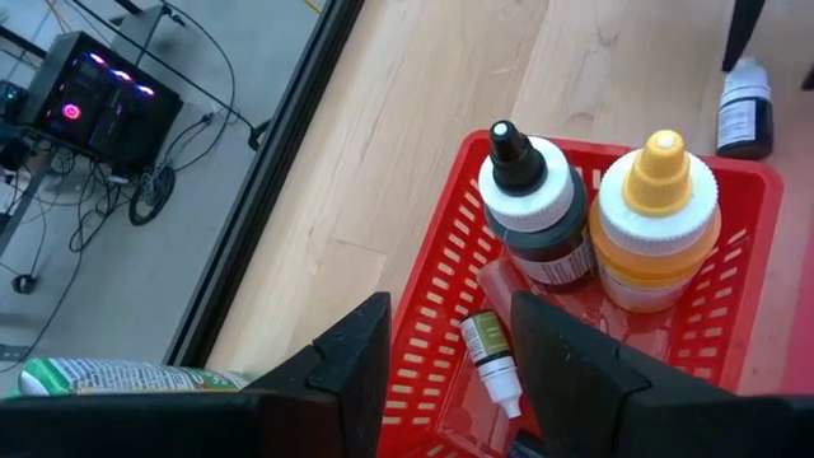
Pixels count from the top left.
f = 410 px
**Question:** Measuring distance in pixels from the image's bottom edge, which of the yellow-capped bottle at (659,218) or the small green-labelled vial at (490,363) is closer?
**Answer:** the small green-labelled vial

**Question:** Suppose the gripper picks items starting from the bottom of the frame and working up. Which of the small green-labelled vial at (490,363) or the yellow-capped bottle at (659,218) does it pick second?
**Answer:** the yellow-capped bottle

**Question:** To move the yellow-capped bottle at (659,218) toward the middle of the image, do I slide it right or left?
**Answer:** left

**Question:** In the horizontal range covered by the yellow-capped bottle at (659,218) and the small green-labelled vial at (490,363), is the yellow-capped bottle at (659,218) at the right or left end?
**Answer:** right

